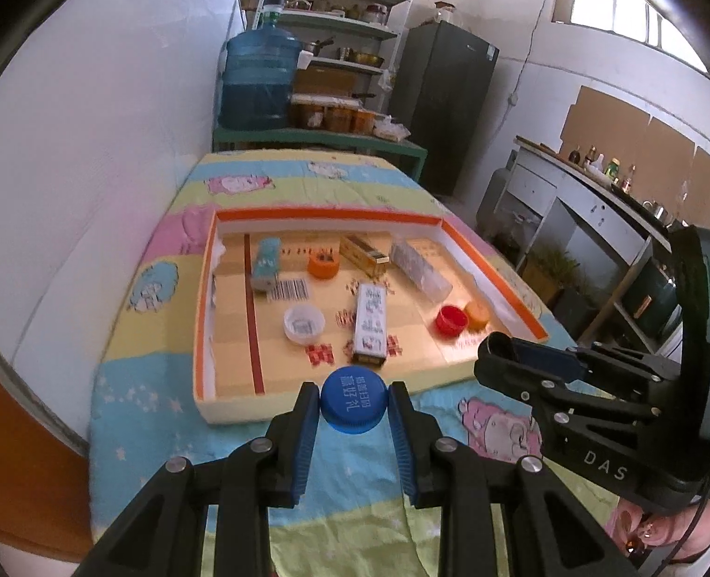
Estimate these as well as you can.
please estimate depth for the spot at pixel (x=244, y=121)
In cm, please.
81 cm
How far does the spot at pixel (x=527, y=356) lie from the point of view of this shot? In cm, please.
16 cm
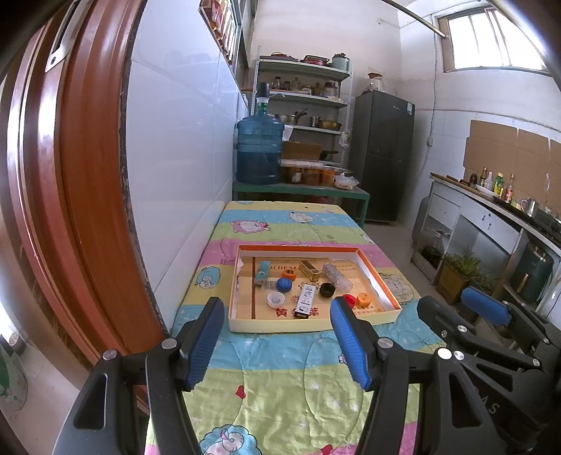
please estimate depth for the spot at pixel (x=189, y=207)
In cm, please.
42 cm
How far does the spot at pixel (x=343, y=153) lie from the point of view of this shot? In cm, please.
206 cm
